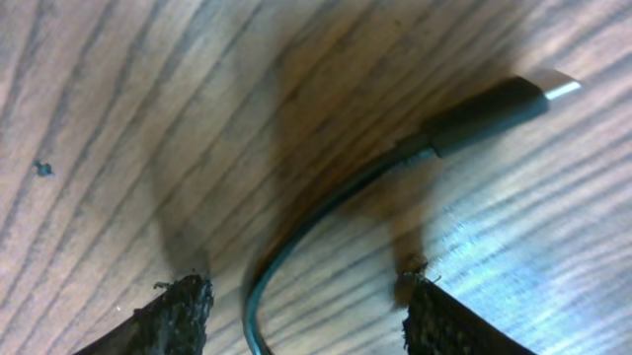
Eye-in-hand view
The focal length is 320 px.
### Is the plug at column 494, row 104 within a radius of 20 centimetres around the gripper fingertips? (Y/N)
Y

